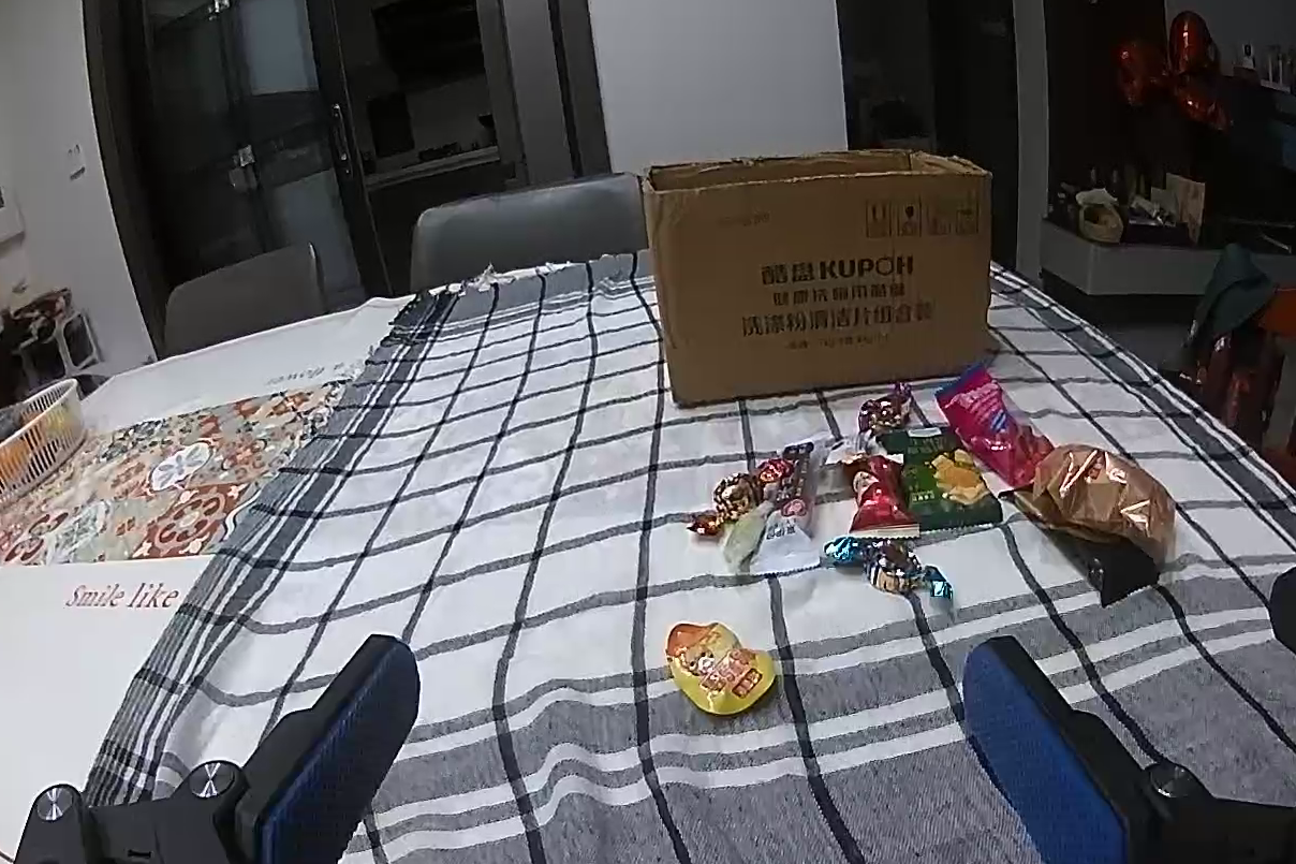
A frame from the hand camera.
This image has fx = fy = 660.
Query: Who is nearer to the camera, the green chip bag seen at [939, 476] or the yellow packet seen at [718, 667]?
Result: the yellow packet
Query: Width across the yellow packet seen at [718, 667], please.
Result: 3.2 centimetres
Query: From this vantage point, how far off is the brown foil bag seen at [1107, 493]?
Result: 26.2 centimetres
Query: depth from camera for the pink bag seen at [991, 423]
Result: 35.3 centimetres
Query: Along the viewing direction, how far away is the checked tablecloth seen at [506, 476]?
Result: 41.6 centimetres
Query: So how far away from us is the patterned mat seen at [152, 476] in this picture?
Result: 49.4 centimetres
